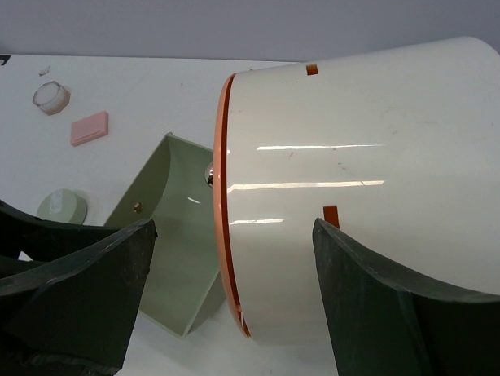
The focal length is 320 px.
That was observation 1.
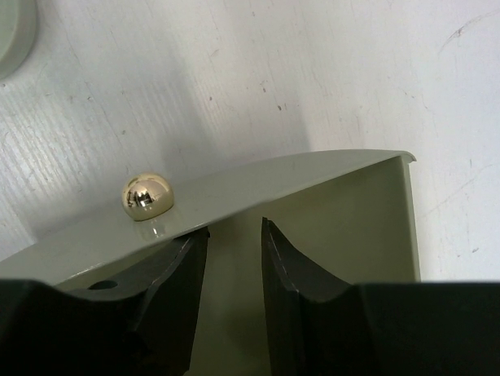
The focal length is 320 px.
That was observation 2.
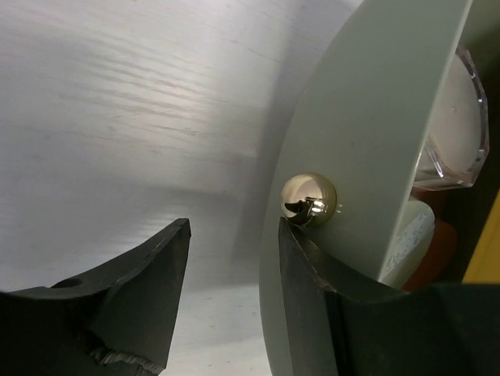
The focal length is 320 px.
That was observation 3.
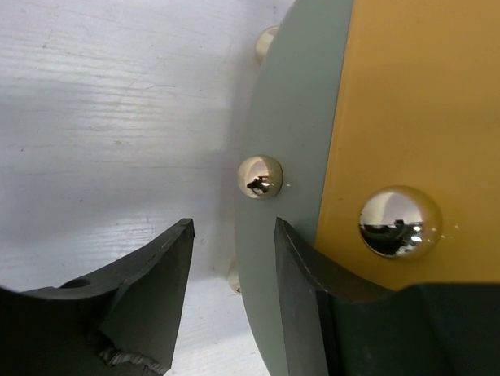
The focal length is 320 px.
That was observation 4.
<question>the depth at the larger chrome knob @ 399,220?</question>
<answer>8.7 cm</answer>
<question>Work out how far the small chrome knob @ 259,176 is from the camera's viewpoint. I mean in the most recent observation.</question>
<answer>14.3 cm</answer>
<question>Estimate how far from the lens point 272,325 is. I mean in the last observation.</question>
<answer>15.4 cm</answer>
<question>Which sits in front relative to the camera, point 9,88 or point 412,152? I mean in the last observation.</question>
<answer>point 412,152</answer>
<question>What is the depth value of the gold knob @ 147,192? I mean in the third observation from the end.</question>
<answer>13.4 cm</answer>
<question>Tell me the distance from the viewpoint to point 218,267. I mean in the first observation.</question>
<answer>42.6 cm</answer>
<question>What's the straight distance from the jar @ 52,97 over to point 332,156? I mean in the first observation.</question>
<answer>66.0 cm</answer>
